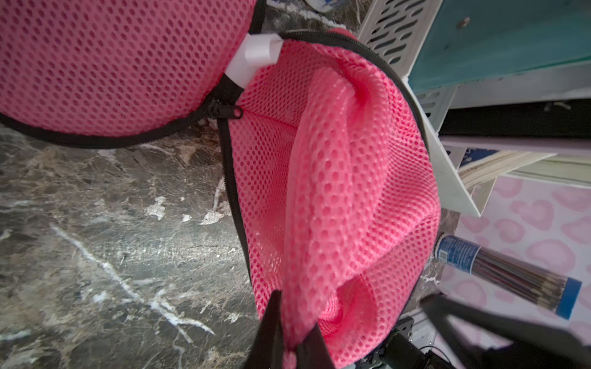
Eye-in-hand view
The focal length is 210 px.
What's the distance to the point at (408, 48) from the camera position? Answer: About 179 millimetres.
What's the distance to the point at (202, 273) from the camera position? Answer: About 204 millimetres.
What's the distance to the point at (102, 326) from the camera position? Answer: About 168 millimetres.
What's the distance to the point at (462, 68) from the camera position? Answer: About 144 millimetres.
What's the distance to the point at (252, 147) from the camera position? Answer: About 125 millimetres.
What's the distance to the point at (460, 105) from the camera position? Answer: About 213 millimetres.
